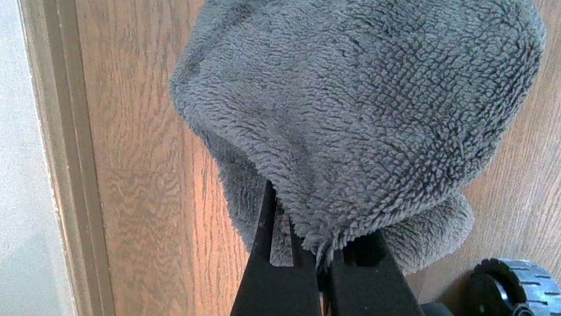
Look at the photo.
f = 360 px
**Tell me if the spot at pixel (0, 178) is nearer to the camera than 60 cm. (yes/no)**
Yes.

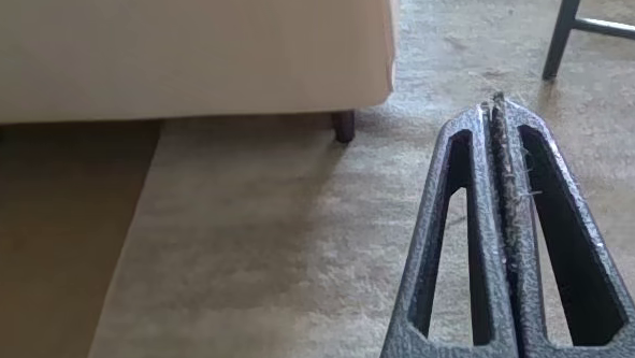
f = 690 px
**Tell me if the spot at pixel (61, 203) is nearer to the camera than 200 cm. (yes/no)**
Yes.

